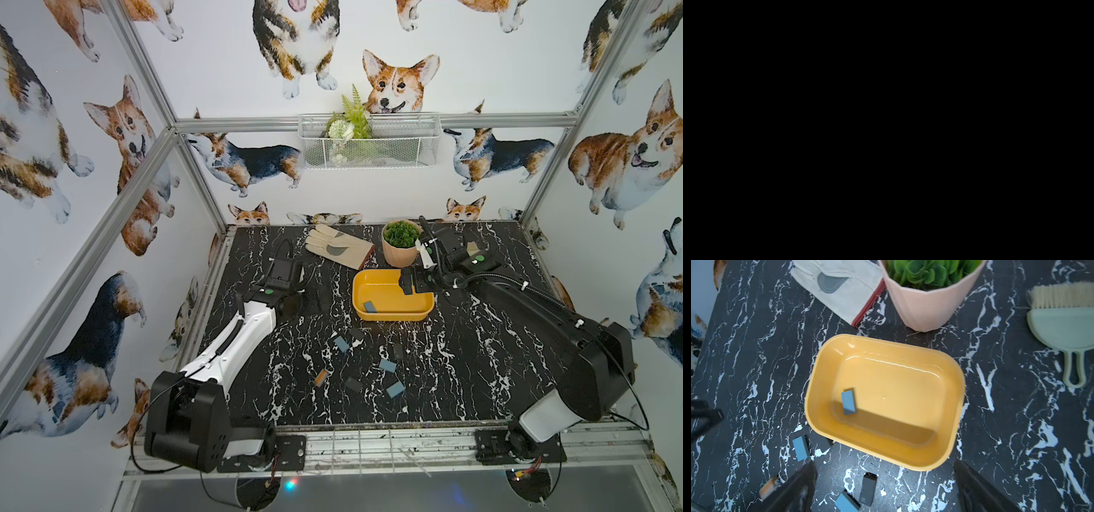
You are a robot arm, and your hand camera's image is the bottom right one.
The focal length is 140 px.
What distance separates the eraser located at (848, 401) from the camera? 28.2 cm
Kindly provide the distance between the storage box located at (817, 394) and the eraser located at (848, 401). 5.8 cm
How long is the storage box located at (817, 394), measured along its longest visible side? 24.5 cm
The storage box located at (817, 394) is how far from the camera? 26.4 cm
